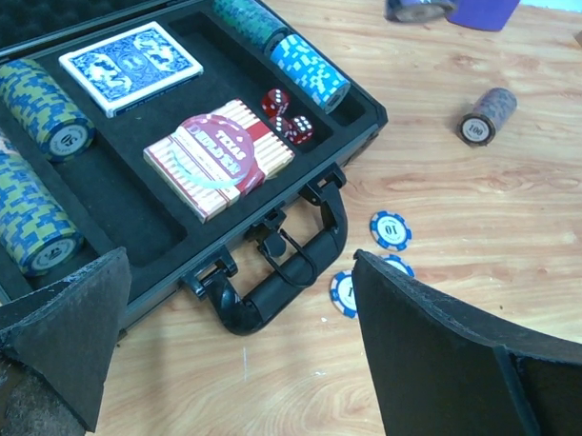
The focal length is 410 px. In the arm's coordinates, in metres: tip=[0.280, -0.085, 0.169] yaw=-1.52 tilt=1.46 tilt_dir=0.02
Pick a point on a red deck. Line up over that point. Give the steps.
Red deck: at (219, 158)
Where the gripper would land: (194, 359)
Error right in the image ≈ 0.002 m
Error up in the image ≈ 0.118 m
Image right, in the arm's axes = (cos(yaw), sin(yaw)) = (cos(-1.52), sin(-1.52)) = (0.051, -0.999)
Image up, in the arm's axes = (-sin(yaw), cos(yaw)) = (0.999, 0.051)
Move = error right × image right + error up × image up = 0.002 × (0.051, -0.999) + 0.118 × (0.999, 0.051) = (0.118, 0.004) m
Target = tip + move = (0.280, -0.085) + (0.118, 0.004) = (0.398, -0.081) m
Distance to move = √(0.118² + 0.004²) = 0.118 m
Lined up already (within 0.02 m)? 0.118 ≥ 0.02, so no
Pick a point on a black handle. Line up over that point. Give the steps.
Black handle: at (291, 274)
Where the gripper would land: (194, 359)
Error right in the image ≈ 0.065 m
Error up in the image ≈ 0.058 m
Image right, in the arm's axes = (cos(yaw), sin(yaw)) = (cos(-1.52), sin(-1.52)) = (0.051, -0.999)
Image up, in the arm's axes = (-sin(yaw), cos(yaw)) = (0.999, 0.051)
Move = error right × image right + error up × image up = 0.065 × (0.051, -0.999) + 0.058 × (0.999, 0.051) = (0.061, -0.062) m
Target = tip + move = (0.280, -0.085) + (0.061, -0.062) = (0.341, -0.147) m
Distance to move = √(0.061² + (-0.062)²) = 0.087 m
Lined up already (within 0.02 m)? 0.087 ≥ 0.02, so no
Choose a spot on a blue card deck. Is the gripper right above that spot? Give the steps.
Blue card deck: at (130, 65)
Where the gripper would land: (194, 359)
Error right in the image ≈ -0.070 m
Error up in the image ≈ 0.202 m
Image right, in the arm's axes = (cos(yaw), sin(yaw)) = (cos(-1.52), sin(-1.52)) = (0.051, -0.999)
Image up, in the arm's axes = (-sin(yaw), cos(yaw)) = (0.999, 0.051)
Move = error right × image right + error up × image up = -0.070 × (0.051, -0.999) + 0.202 × (0.999, 0.051) = (0.198, 0.080) m
Target = tip + move = (0.280, -0.085) + (0.198, 0.080) = (0.478, -0.005) m
Distance to move = √(0.198² + 0.080²) = 0.214 m
Lined up (within 0.02 m)? 0.214 ≥ 0.02, so no
